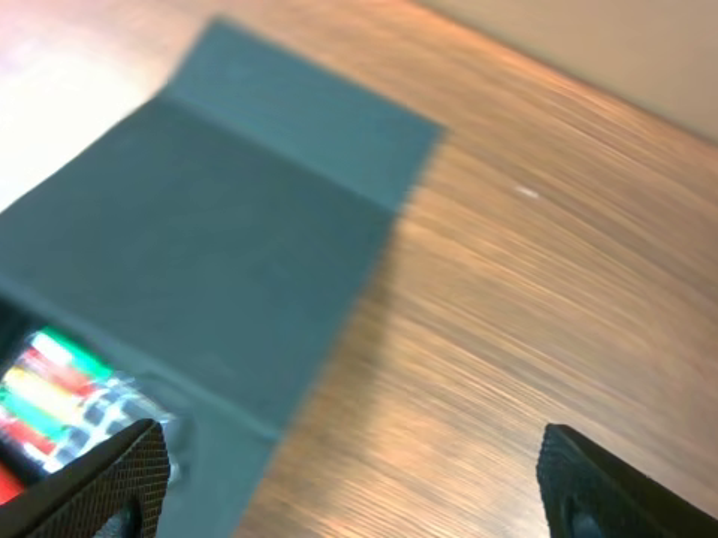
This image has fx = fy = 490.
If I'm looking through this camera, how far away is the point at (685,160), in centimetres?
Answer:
The estimated depth of the point at (685,160) from the camera is 38.2 centimetres.
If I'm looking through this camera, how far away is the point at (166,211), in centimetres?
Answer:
The estimated depth of the point at (166,211) from the camera is 29.4 centimetres.
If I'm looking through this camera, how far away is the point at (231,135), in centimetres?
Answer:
The estimated depth of the point at (231,135) from the camera is 34.7 centimetres.
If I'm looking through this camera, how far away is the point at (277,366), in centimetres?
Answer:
The estimated depth of the point at (277,366) from the camera is 26.2 centimetres.
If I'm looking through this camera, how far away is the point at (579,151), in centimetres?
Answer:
The estimated depth of the point at (579,151) from the camera is 37.5 centimetres.
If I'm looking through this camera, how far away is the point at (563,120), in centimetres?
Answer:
The estimated depth of the point at (563,120) from the camera is 37.9 centimetres.
